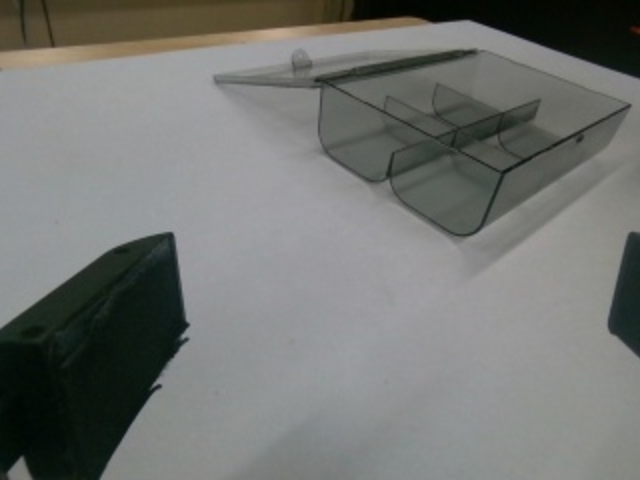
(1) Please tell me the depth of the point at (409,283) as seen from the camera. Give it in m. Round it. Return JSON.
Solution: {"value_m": 0.19}
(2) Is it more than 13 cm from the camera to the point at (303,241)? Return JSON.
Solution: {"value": true}
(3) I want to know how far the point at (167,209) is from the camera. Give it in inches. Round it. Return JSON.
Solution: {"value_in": 9}
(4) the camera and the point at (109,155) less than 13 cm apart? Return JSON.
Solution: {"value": false}
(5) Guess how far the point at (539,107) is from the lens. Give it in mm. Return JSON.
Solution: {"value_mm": 330}
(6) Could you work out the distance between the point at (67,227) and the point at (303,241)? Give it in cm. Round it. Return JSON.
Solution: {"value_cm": 10}
